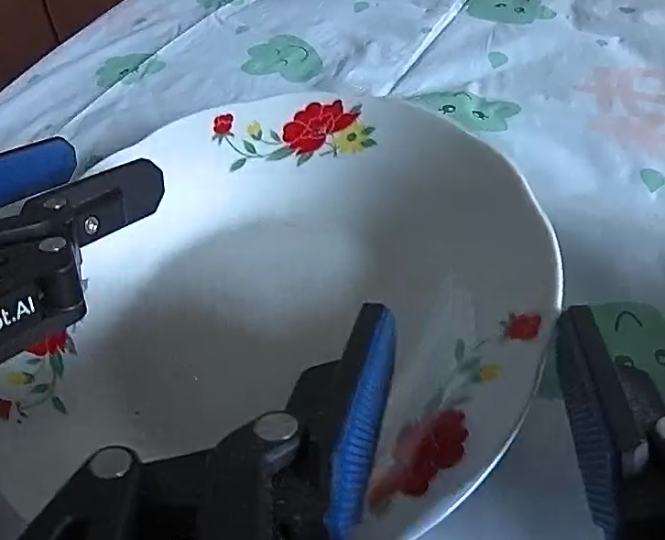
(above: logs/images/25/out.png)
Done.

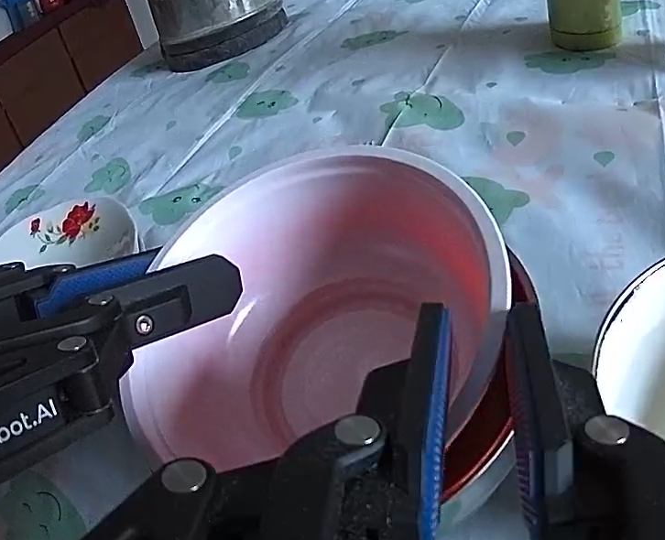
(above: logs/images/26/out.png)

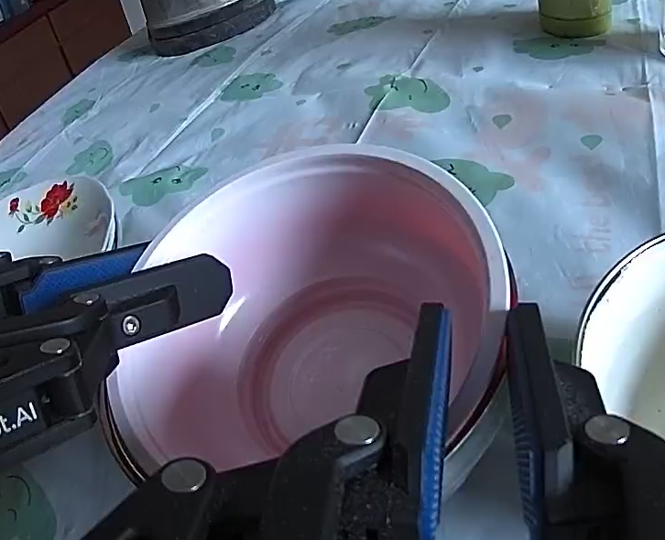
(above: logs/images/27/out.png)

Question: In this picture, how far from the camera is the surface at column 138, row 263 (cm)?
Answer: 17.7 cm.

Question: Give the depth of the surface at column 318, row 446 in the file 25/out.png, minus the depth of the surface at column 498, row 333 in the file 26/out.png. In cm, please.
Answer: -4.1 cm.

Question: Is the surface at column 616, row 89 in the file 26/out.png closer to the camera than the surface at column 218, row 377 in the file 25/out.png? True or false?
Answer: False.

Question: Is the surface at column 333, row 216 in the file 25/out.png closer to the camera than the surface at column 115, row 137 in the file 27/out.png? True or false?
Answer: True.

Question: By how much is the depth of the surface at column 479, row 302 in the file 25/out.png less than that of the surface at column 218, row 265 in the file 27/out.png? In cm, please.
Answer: 2.9 cm.

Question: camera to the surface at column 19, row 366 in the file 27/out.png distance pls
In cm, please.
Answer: 10.0 cm.

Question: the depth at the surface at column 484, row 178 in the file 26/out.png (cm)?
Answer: 29.5 cm.

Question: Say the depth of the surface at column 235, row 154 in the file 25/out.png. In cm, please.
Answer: 20.0 cm.

